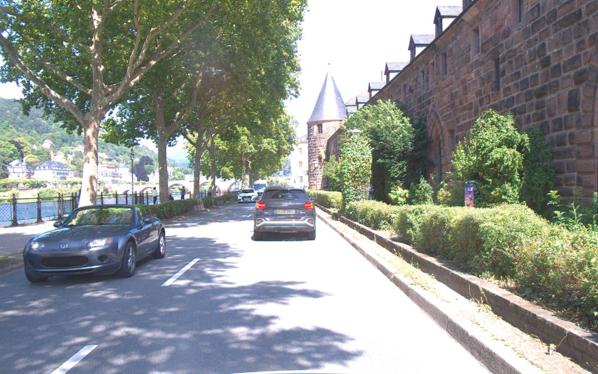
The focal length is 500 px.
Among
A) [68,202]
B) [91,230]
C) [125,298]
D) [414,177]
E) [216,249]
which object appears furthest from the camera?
[414,177]

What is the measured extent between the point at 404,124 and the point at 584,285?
83.7 ft

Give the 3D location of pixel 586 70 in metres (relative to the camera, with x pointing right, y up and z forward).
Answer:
(8.13, 3.12, 14.48)

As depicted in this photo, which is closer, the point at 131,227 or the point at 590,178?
the point at 131,227

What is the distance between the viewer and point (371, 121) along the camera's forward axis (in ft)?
104

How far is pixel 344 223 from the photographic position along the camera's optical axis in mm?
18422

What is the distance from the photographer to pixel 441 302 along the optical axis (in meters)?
6.04

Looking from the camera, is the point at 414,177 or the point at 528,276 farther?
the point at 414,177

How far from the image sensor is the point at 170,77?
31293 millimetres

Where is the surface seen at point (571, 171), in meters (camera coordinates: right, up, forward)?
(8.23, 0.37, 15.48)

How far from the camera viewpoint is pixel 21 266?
1042 cm

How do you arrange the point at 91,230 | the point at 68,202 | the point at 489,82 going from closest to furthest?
the point at 91,230, the point at 489,82, the point at 68,202

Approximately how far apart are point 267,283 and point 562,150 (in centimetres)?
1206

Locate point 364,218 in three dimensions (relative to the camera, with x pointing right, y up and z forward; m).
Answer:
(1.88, -1.02, 15.61)

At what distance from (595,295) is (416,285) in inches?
118

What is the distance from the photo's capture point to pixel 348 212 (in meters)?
19.7

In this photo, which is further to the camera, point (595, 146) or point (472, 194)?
point (472, 194)

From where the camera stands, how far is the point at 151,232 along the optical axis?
9.97 metres

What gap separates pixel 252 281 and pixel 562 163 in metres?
12.1

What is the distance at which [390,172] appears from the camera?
29.9 meters

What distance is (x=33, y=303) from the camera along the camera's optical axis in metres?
6.94

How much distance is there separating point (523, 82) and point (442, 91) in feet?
28.7

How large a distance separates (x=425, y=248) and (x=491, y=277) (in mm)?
2888
